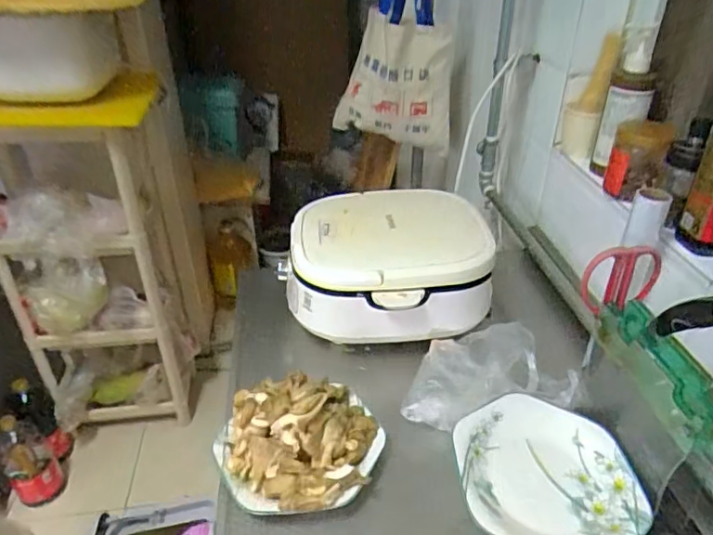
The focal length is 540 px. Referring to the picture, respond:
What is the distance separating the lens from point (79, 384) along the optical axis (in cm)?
157.9

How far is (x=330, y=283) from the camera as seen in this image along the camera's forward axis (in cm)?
78.3

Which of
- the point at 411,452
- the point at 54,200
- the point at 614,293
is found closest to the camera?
the point at 614,293

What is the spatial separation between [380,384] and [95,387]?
1145mm

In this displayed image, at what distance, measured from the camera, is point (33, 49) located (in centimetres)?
117.4

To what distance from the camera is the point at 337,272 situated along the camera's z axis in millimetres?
788

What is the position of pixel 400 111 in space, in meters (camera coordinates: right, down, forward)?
(0.106, -0.373, 1.293)

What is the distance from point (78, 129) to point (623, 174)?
3.472ft

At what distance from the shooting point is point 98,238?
1.322 meters

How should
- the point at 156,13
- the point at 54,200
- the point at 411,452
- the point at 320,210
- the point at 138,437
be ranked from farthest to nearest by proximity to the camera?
the point at 138,437 → the point at 156,13 → the point at 54,200 → the point at 320,210 → the point at 411,452

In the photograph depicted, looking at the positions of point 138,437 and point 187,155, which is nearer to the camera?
point 187,155

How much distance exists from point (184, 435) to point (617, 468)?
1.880 meters

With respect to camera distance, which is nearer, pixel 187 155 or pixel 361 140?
pixel 187 155

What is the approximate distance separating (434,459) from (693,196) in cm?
47.4

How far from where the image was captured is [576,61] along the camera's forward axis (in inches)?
51.21

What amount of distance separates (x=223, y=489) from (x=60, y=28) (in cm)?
105.4

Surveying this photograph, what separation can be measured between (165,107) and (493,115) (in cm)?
101.3

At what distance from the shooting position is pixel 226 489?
2.107 ft

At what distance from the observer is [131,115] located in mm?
1164

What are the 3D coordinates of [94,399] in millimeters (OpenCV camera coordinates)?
(-759, 384, 1618)

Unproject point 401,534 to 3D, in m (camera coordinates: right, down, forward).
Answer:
(0.051, 0.303, 0.612)

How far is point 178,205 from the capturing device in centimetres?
183.7

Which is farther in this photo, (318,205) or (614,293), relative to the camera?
(318,205)
